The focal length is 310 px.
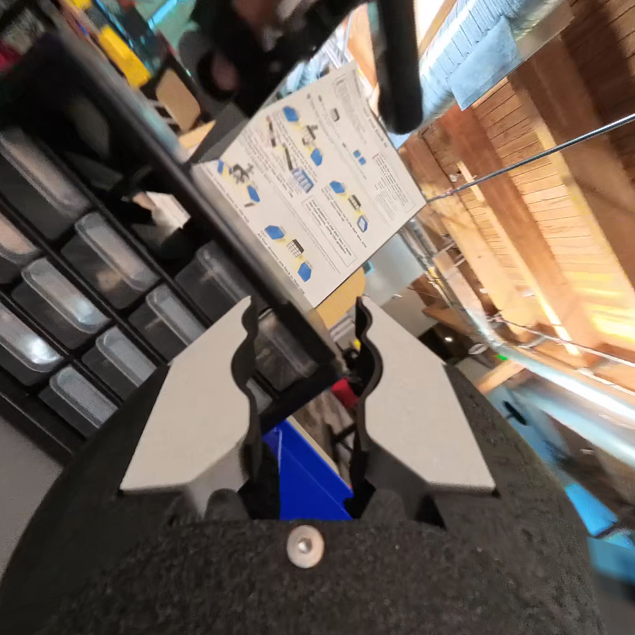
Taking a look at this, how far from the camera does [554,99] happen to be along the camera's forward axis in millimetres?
2609

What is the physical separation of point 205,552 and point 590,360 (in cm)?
587.9

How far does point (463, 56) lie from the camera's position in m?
2.260

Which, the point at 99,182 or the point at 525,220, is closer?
the point at 99,182

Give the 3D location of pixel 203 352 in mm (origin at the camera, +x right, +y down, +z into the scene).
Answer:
(-36, 11, 96)

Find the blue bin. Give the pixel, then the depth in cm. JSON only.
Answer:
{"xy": [302, 478], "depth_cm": 39.3}

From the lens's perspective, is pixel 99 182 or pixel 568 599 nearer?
pixel 568 599

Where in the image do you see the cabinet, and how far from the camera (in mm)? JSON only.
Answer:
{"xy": [71, 280], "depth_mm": 208}

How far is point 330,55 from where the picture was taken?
14.748 ft

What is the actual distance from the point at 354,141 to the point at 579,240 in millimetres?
4244

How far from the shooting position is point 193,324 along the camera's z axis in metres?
0.218

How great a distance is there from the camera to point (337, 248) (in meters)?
0.527

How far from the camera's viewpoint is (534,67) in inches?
100.46

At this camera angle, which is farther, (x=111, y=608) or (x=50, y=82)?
(x=50, y=82)

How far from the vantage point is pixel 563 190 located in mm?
3405

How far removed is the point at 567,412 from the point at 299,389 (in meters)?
5.535

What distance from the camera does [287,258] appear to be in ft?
1.579

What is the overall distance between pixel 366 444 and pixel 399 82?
24.5cm

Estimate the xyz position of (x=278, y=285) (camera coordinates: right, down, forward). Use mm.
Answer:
(-27, -21, 214)
